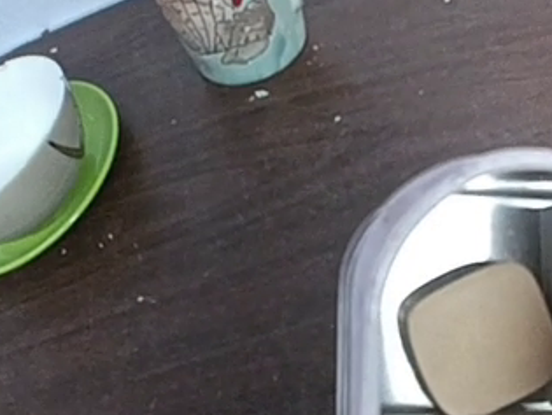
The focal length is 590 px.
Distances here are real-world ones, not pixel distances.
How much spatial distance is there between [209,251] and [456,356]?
203mm

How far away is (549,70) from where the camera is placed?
12.15 inches

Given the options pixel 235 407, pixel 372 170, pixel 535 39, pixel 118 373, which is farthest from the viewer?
pixel 535 39

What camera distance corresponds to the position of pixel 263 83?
14.21 inches

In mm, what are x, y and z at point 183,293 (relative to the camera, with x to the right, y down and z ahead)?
(-47, 42, 290)

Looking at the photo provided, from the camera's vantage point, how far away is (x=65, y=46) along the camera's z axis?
1.510ft

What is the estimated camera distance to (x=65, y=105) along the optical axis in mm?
299

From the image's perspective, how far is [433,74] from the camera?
329 millimetres

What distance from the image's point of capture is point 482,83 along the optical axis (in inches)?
12.44

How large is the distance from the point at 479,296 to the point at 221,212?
213 mm

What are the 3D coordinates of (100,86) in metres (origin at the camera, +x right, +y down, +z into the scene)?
(-0.127, -0.088, 0.409)

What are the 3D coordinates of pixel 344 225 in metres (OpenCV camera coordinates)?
(0.033, 0.009, 0.287)

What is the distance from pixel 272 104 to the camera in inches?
13.69

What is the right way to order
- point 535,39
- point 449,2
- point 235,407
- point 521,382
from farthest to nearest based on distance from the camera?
point 449,2
point 535,39
point 235,407
point 521,382

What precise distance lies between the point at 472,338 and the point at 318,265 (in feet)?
0.55

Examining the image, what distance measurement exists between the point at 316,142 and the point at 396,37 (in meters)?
0.09

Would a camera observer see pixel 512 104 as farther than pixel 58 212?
No

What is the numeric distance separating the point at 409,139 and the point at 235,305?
0.12 m

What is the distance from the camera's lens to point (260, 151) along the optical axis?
329mm

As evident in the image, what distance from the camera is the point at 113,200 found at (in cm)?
34.1

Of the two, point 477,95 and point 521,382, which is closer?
point 521,382

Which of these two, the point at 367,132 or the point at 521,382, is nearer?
the point at 521,382

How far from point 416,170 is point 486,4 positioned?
5.72 inches
